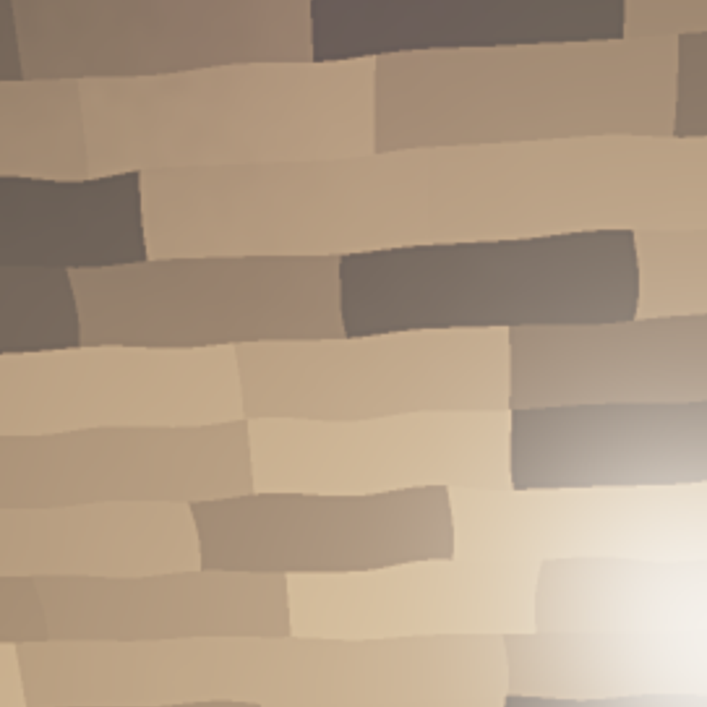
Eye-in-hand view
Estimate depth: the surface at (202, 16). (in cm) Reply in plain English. The depth is 23.6 cm.
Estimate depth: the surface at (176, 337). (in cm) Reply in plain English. The depth is 24.7 cm.
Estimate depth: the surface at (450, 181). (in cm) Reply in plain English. The depth is 23.9 cm.
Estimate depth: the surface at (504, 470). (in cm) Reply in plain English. The depth is 24.9 cm.
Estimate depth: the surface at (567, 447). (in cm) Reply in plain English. The depth is 24.8 cm.
